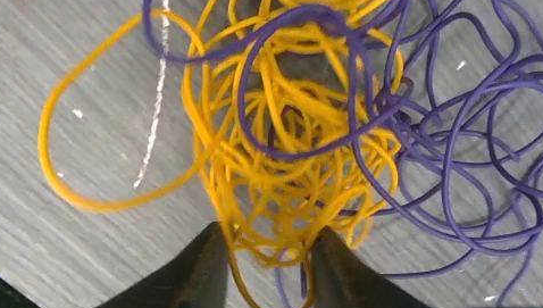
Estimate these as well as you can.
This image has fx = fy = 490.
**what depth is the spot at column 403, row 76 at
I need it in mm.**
163 millimeters

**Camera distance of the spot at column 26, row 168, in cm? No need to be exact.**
17 centimeters

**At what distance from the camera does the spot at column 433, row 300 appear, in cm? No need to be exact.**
19 centimeters

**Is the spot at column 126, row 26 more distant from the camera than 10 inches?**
no

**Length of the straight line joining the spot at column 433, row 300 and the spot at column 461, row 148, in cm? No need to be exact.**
6 centimeters

